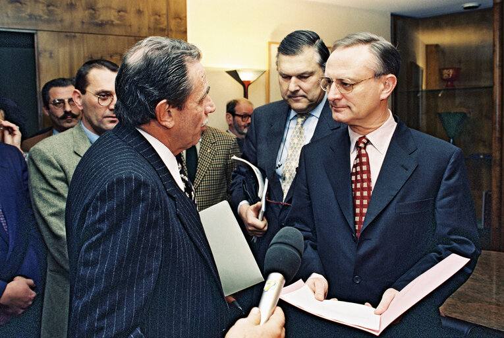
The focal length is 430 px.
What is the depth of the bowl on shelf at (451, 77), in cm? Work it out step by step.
Edge pixels: (439, 74), (459, 74)
True size: about 25.3 cm
Size in the image = 459 - 439 = 20 px
Depth = focal length * true size / size in the image = 430 * 25.3 / 20 = 544.0 cm
